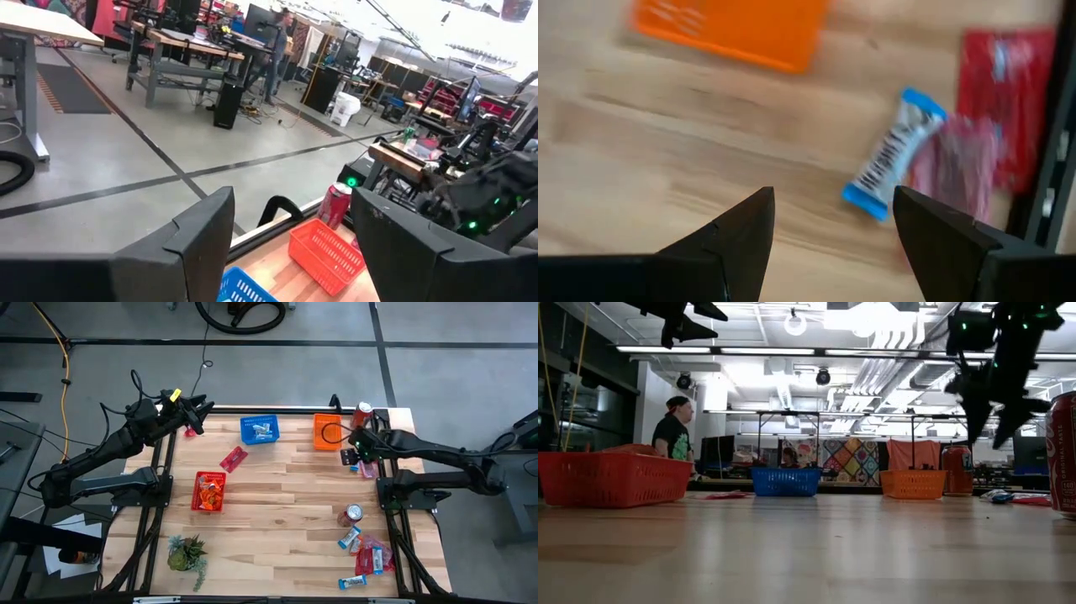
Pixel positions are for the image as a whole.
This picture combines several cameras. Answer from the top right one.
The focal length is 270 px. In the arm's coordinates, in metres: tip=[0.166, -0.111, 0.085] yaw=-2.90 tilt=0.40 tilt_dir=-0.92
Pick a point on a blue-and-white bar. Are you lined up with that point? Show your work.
Blue-and-white bar: pixel (895, 155)
Where the gripper would land: (848, 176)
Error right in the picture ≈ 0.032 m
Error up in the picture ≈ 0.016 m
Picture right, in the arm's axes = (cos(yaw), sin(yaw)) = (cos(-2.90), sin(-2.90)) = (-0.971, -0.239)
Picture up, in the arm's axes = (-sin(yaw), cos(yaw)) = (0.239, -0.971)
Move = error right × picture right + error up × picture up = 0.032 × (-0.971, -0.239) + 0.016 × (0.239, -0.971) = (-0.027, -0.023) m
Goal = tip + move = (0.166, -0.111) + (-0.027, -0.023) = (0.139, -0.134) m
Distance to move = √((-0.027)² + (-0.023)²) = 0.035 m
Lined up (within 0.02 m)? 0.035 ≥ 0.02, so no
